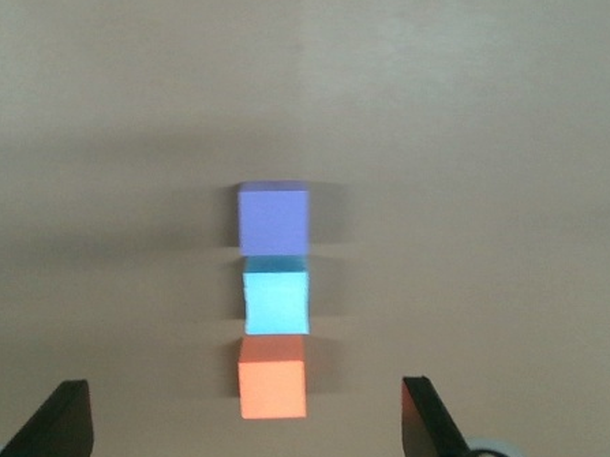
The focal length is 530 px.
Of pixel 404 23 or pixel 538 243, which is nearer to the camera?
pixel 404 23

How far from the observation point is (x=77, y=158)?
509 millimetres

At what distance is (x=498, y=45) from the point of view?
495 mm

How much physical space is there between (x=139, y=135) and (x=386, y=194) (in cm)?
25.0

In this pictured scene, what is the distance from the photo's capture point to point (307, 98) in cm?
50.2

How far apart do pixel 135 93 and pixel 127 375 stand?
30.1 cm

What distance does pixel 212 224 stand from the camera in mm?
532

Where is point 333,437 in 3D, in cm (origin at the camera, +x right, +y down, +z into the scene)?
(3.1, 23.0, 60.0)

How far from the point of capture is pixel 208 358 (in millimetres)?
570

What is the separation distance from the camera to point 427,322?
56.8 centimetres

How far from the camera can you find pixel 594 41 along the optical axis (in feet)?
1.632

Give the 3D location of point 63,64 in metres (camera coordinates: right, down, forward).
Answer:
(-0.231, -0.156, 0.484)

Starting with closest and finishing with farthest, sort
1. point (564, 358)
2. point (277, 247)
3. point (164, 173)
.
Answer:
1. point (277, 247)
2. point (164, 173)
3. point (564, 358)

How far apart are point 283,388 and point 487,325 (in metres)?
0.226

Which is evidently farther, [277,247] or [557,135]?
[557,135]

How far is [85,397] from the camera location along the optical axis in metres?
0.148

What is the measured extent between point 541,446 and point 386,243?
29.7 cm

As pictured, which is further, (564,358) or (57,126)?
(564,358)

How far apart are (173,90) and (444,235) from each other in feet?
0.998

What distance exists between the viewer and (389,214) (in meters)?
0.536

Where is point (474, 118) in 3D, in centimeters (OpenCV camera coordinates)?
(16.4, -10.8, 51.3)

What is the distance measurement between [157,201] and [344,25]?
9.82 inches

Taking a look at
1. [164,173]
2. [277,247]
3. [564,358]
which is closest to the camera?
[277,247]
